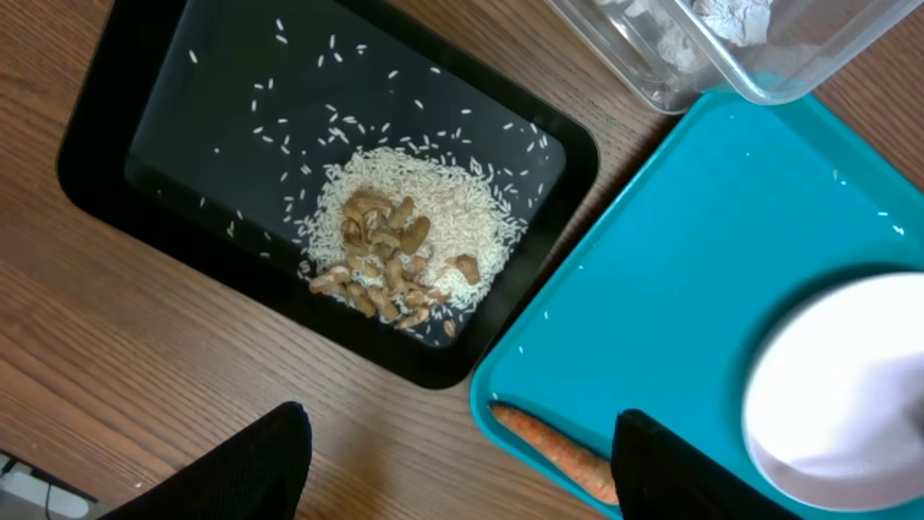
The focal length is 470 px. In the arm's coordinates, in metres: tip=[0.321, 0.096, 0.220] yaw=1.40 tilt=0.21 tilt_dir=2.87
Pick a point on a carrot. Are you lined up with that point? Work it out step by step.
Carrot: pixel (585, 468)
Going straight down, the gripper lands at: (455, 231)
Gap right in the picture ~ 0.094 m
Gap up in the picture ~ -0.172 m
Picture right, in the arm's axes = (cos(yaw), sin(yaw)) = (cos(1.40), sin(1.40)) = (0.170, 0.985)
Picture up, in the arm's axes = (-sin(yaw), cos(yaw)) = (-0.985, 0.170)
Move = gap right * picture right + gap up * picture up = 0.094 * (0.170, 0.985) + (-0.172) * (-0.985, 0.170) = (0.185, 0.063) m
New position = tip + move = (0.321, 0.096) + (0.185, 0.063) = (0.506, 0.159) m
Length of the move = sqrt(0.185**2 + 0.063**2) = 0.195 m
Lined up (within 0.02 m)? 0.195 >= 0.02, so no
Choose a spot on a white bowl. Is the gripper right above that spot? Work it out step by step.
White bowl: pixel (835, 387)
Going straight down, the gripper lands at: (455, 231)
Gap right in the picture ~ 0.279 m
Gap up in the picture ~ -0.116 m
Picture right, in the arm's axes = (cos(yaw), sin(yaw)) = (cos(1.40), sin(1.40)) = (0.170, 0.985)
Picture up, in the arm's axes = (-sin(yaw), cos(yaw)) = (-0.985, 0.170)
Move = gap right * picture right + gap up * picture up = 0.279 * (0.170, 0.985) + (-0.116) * (-0.985, 0.170) = (0.162, 0.255) m
New position = tip + move = (0.321, 0.096) + (0.162, 0.255) = (0.483, 0.351) m
Length of the move = sqrt(0.162**2 + 0.255**2) = 0.302 m
Lined up (within 0.02 m)? 0.302 >= 0.02, so no
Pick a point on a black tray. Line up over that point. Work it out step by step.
Black tray: pixel (162, 110)
Going straight down, the gripper lands at: (455, 231)
Gap right in the picture ~ -0.185 m
Gap up in the picture ~ 0.075 m
Picture right, in the arm's axes = (cos(yaw), sin(yaw)) = (cos(1.40), sin(1.40)) = (0.170, 0.985)
Picture up, in the arm's axes = (-sin(yaw), cos(yaw)) = (-0.985, 0.170)
Move = gap right * picture right + gap up * picture up = -0.185 * (0.170, 0.985) + 0.075 * (-0.985, 0.170) = (-0.105, -0.169) m
New position = tip + move = (0.321, 0.096) + (-0.105, -0.169) = (0.216, -0.073) m
Length of the move = sqrt((-0.105)**2 + (-0.169)**2) = 0.199 m
Lined up before moving (within 0.02 m)? 0.199 >= 0.02, so no
